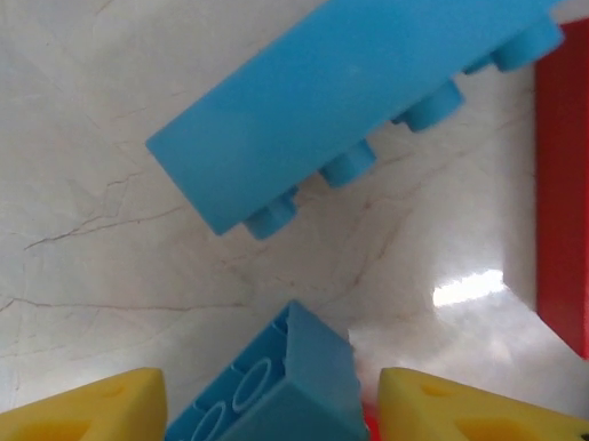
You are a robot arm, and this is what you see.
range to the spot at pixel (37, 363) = 0.115 m
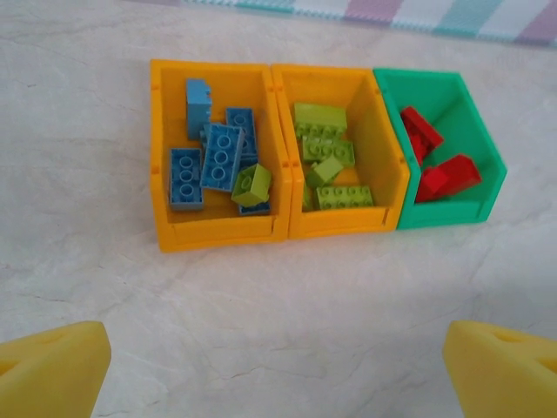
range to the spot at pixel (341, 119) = 0.405 m
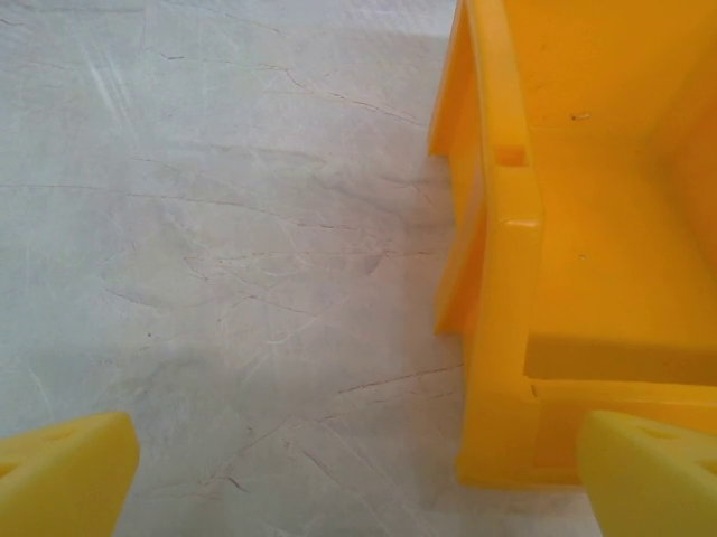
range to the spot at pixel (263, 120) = 0.219 m
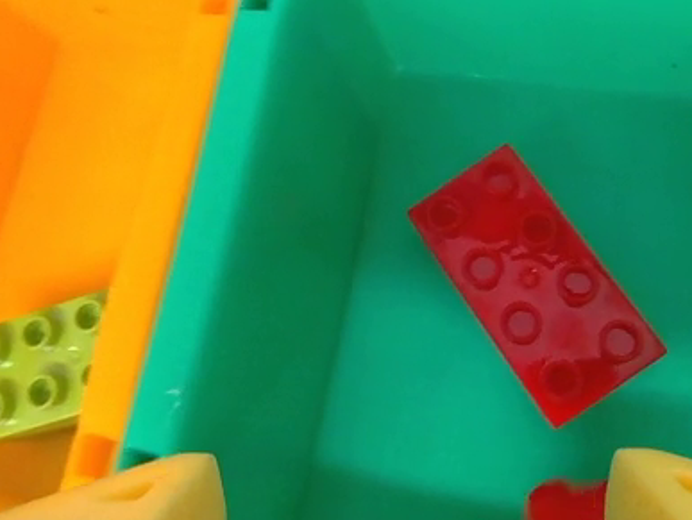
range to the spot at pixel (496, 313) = 0.164 m
